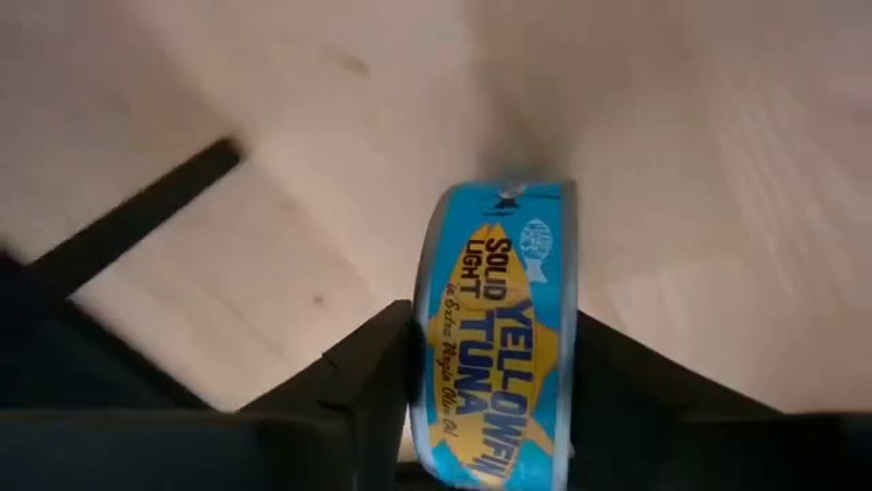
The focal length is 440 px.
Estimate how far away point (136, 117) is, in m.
0.16
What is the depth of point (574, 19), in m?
0.11
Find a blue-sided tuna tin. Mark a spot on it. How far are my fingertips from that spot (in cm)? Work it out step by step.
Where the fingertips would meet: at (480, 327), depth ~ 11.0 cm
Blue-sided tuna tin: at (497, 270), depth ~ 8.3 cm
Ahead = object depth - fingertip depth = 8.3 - 11.0 = -2.7 cm
Right of the fingertips ~ 0.1 cm
Down from the fingertips ~ -1.5 cm
Total distance = sqrt(ahead**2 + right**2 + down**2) = sqrt((-2.7)**2 + 0.1**2 + (-1.5)**2) = 3.1 cm
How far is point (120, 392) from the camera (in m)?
0.29
